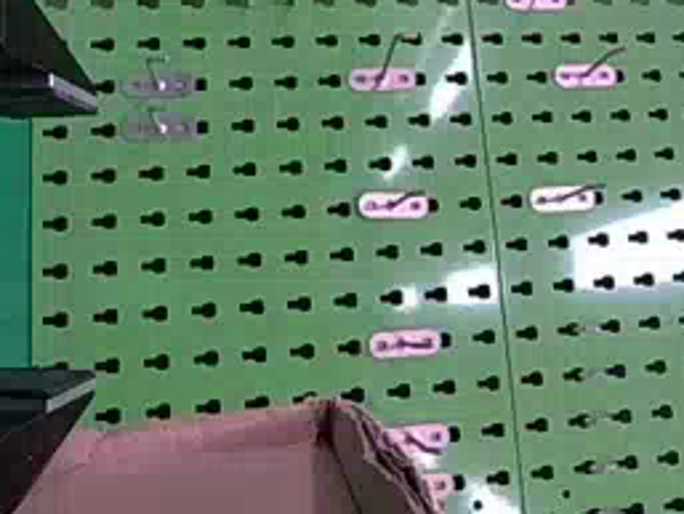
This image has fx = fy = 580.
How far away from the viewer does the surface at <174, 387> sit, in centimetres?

61.6 centimetres

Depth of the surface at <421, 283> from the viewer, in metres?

0.661 metres

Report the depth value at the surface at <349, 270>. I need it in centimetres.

65.3 centimetres

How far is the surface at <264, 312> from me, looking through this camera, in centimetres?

63.5 centimetres

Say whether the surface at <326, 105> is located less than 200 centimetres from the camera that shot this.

Yes

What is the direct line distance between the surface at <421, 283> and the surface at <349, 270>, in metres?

0.084 metres

